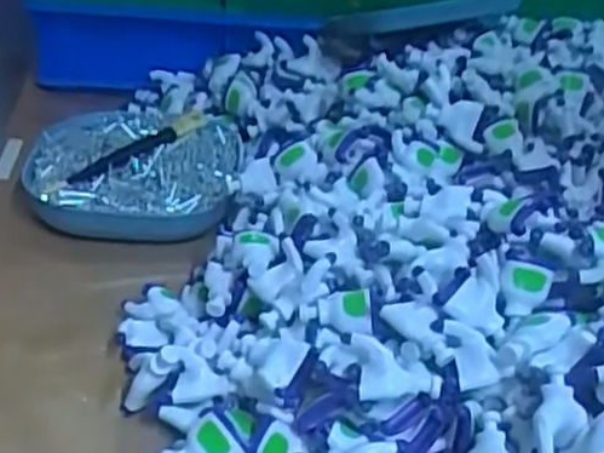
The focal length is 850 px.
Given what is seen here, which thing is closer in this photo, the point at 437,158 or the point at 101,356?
the point at 101,356

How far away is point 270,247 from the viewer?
1.540 ft

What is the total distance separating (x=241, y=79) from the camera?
0.694m

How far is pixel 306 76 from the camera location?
66.6 centimetres

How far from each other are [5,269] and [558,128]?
38.8 centimetres

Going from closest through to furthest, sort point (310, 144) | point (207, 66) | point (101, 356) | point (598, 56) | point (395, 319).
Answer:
1. point (395, 319)
2. point (101, 356)
3. point (310, 144)
4. point (598, 56)
5. point (207, 66)

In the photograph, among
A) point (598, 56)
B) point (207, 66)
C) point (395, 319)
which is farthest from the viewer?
point (207, 66)

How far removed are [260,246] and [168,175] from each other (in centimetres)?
14.2

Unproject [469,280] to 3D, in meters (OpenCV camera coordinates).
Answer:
(0.080, 0.026, 0.410)

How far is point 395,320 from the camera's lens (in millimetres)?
400

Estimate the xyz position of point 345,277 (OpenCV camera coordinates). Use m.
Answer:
(0.023, 0.027, 0.447)

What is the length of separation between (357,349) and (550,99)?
11.35 inches

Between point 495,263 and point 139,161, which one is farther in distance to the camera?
point 139,161

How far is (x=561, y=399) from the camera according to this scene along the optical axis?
365 millimetres

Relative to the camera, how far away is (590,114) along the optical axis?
2.083 feet

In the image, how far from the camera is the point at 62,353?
458 millimetres

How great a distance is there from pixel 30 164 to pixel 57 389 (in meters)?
0.201

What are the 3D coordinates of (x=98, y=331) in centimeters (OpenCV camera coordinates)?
(-11.4, 5.8, 47.7)

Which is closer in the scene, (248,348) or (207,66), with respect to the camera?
(248,348)

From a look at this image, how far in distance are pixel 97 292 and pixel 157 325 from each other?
5.9 cm

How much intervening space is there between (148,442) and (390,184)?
0.216 metres

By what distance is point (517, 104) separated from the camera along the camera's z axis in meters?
0.596

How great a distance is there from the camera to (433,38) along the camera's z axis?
2.109 ft
